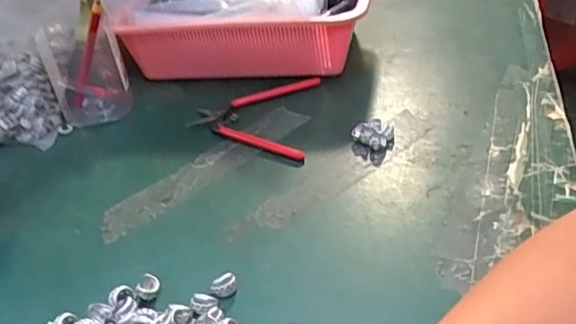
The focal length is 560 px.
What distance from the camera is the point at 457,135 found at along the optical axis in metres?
0.500

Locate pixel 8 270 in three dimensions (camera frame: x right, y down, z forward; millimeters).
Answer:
(-210, 82, 416)

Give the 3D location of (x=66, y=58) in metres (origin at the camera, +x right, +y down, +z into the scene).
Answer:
(-0.242, -0.113, 0.606)

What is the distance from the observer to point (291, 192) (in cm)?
45.5

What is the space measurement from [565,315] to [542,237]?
6.0cm

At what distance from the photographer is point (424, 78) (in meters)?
0.588

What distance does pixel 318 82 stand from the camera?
0.603 m

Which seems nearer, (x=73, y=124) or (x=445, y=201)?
(x=445, y=201)

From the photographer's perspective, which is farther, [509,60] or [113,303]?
[509,60]

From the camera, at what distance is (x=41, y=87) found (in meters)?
0.579

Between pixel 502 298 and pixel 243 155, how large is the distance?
0.299m

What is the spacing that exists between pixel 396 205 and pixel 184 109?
0.267 m

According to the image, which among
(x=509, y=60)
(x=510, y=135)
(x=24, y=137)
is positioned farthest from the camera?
(x=509, y=60)

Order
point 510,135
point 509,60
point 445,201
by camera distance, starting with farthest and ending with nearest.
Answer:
point 509,60
point 510,135
point 445,201

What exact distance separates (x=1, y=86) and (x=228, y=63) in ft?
0.759

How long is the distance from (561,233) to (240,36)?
1.288 ft

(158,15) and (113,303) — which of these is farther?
(158,15)

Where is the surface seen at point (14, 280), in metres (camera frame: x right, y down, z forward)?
(-0.201, 0.087, 0.408)

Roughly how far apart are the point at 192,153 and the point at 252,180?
0.081m

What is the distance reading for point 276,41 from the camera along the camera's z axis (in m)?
0.581

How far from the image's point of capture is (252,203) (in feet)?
1.468

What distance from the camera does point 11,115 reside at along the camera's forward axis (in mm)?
561

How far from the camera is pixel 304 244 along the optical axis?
0.397 metres
